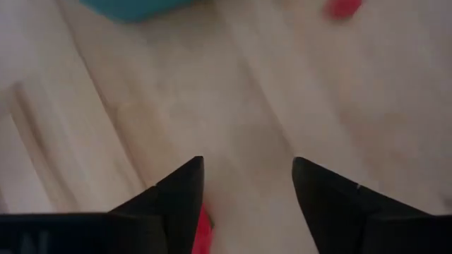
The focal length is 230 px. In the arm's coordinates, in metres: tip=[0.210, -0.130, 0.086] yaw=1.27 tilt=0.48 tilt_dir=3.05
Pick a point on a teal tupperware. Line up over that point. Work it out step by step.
Teal tupperware: at (126, 10)
Where the gripper would land: (251, 163)
Error right in the picture ≈ -0.101 m
Error up in the picture ≈ 0.128 m
Picture right, in the arm's axes = (cos(yaw), sin(yaw)) = (cos(1.27), sin(1.27)) = (0.296, 0.955)
Picture up, in the arm's axes = (-sin(yaw), cos(yaw)) = (-0.955, 0.296)
Move = error right × picture right + error up × picture up = -0.101 × (0.296, 0.955) + 0.128 × (-0.955, 0.296) = (-0.152, -0.059) m
New position = tip + move = (0.210, -0.130) + (-0.152, -0.059) = (0.058, -0.189) m
Distance to move = √((-0.152)² + (-0.059)²) = 0.163 m
Lined up to begin with (within 0.02 m)? 0.163 ≥ 0.02, so no
